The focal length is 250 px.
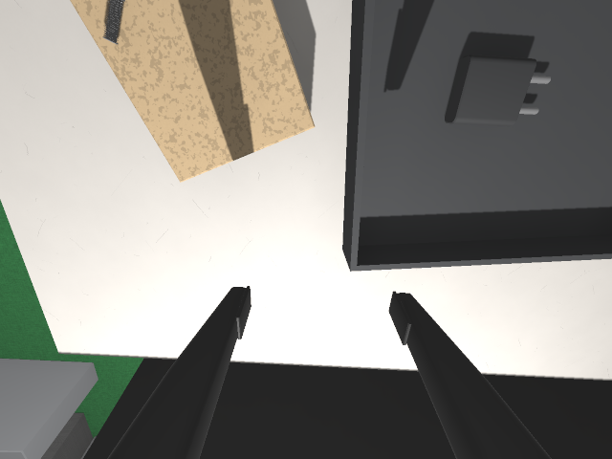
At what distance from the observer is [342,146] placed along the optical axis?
0.638 feet

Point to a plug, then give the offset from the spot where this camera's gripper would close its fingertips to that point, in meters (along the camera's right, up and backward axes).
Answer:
(491, 90), offset (0.114, 0.126, -0.039)

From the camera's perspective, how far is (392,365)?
30.2 cm

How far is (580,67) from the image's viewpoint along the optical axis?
0.579 ft

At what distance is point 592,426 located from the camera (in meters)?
0.472

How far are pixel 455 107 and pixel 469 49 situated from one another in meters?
0.038

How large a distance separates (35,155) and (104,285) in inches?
4.65

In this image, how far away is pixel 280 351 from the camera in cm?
28.3

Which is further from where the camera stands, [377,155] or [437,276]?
[437,276]

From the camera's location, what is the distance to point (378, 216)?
0.217 meters

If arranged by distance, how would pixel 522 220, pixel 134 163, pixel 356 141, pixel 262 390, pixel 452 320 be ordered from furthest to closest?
pixel 262 390 → pixel 452 320 → pixel 522 220 → pixel 134 163 → pixel 356 141

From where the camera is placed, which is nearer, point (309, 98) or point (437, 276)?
point (309, 98)

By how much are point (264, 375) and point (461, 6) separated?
553mm

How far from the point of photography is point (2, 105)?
0.567 feet

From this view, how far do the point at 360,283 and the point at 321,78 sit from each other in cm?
17.9

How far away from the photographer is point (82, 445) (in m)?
1.714

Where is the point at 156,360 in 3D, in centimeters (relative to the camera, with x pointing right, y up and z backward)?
(-28.1, -24.7, -47.7)

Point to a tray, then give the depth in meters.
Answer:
(471, 169), 0.203 meters

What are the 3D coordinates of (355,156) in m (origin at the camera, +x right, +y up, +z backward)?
(0.032, 0.048, -0.167)
